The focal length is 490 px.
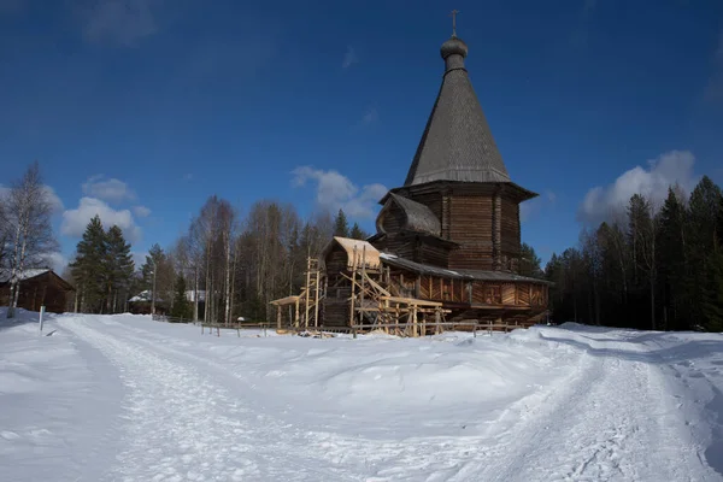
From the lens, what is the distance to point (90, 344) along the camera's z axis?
61.9 ft

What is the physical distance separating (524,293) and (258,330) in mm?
15763

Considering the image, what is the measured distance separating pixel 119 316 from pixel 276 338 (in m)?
34.6

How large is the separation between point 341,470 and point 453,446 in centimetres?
161

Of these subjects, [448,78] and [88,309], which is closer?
[448,78]

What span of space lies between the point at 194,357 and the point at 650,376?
39.9 feet

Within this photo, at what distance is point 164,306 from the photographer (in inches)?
2618

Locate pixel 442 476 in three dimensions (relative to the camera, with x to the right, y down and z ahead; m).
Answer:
(0.84, 2.42, 4.99)

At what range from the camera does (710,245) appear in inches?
1396

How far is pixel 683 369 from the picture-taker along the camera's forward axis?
37.8ft

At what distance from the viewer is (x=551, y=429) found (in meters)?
6.66

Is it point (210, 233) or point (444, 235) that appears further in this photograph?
point (210, 233)

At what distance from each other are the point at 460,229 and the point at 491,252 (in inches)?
88.0

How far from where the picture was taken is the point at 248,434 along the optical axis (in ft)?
21.1

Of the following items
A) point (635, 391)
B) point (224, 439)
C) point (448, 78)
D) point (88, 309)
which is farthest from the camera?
point (88, 309)

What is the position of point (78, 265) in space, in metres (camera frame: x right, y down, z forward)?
(-33.33, 2.91, 57.28)

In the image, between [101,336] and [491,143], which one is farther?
[491,143]

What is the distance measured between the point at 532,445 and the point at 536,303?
24193 mm

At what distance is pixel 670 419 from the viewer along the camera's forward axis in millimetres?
7078

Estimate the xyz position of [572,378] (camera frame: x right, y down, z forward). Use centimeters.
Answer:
(460, 300, 1057)

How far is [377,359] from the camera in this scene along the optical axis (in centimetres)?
1156

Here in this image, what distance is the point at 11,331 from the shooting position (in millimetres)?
22406

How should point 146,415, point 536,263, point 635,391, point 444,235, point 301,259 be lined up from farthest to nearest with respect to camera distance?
point 536,263 → point 301,259 → point 444,235 → point 635,391 → point 146,415
